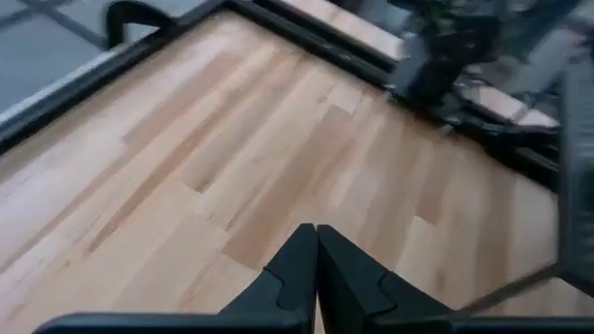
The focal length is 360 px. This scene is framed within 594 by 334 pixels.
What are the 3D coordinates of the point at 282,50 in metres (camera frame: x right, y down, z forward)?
(-0.024, -0.189, 0.585)

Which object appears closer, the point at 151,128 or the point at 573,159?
the point at 573,159

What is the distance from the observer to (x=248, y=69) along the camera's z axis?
0.531 metres

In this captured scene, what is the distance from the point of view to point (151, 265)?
0.323 m

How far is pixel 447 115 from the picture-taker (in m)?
0.562

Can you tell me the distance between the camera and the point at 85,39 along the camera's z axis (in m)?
1.711

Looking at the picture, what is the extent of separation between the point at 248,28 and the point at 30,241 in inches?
17.44

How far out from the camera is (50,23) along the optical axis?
67.23 inches

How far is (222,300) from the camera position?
32.1cm

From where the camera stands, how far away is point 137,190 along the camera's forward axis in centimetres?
36.5

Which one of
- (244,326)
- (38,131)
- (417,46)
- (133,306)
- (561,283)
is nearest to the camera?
(244,326)

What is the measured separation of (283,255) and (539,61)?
10.877 ft

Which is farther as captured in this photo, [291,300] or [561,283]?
[561,283]

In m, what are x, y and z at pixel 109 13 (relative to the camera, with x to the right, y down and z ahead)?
(-0.254, -0.208, 0.483)

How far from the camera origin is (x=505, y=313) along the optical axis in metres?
0.397

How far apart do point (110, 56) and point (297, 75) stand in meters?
0.258

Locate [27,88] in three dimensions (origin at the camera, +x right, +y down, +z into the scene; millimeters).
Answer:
(-1113, -323, 1443)

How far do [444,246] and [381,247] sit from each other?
86 millimetres

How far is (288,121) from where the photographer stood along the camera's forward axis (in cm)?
48.8

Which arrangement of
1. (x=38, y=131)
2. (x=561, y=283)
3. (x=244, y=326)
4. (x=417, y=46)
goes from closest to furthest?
1. (x=244, y=326)
2. (x=38, y=131)
3. (x=561, y=283)
4. (x=417, y=46)

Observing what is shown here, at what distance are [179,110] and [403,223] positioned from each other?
31.0cm

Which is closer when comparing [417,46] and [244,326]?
[244,326]

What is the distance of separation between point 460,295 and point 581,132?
21.0 centimetres
